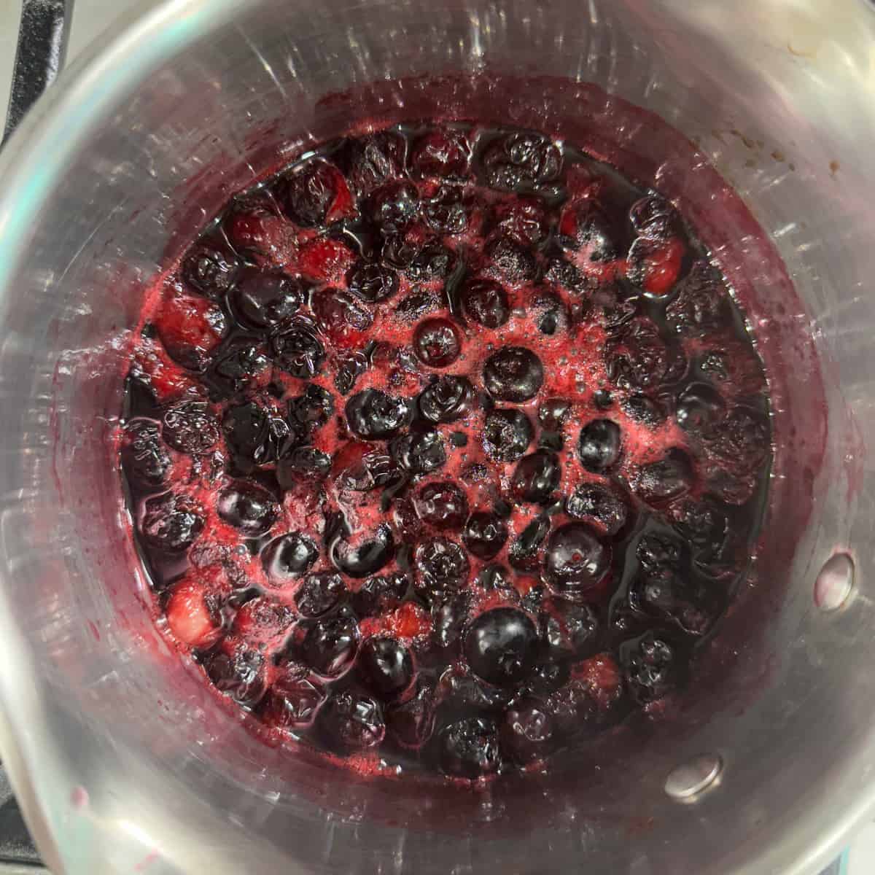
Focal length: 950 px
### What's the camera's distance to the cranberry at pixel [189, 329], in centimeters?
Roughly 20.2 cm.

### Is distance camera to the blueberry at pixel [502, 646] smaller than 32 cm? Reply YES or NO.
YES.

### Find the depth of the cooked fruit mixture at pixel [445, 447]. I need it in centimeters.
Roughly 20.6 cm.

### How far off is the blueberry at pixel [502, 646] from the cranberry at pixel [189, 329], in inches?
Roughly 3.7 in.

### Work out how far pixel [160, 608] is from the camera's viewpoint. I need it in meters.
Roughly 0.204 m.

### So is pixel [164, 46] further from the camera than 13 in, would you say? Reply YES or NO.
NO.

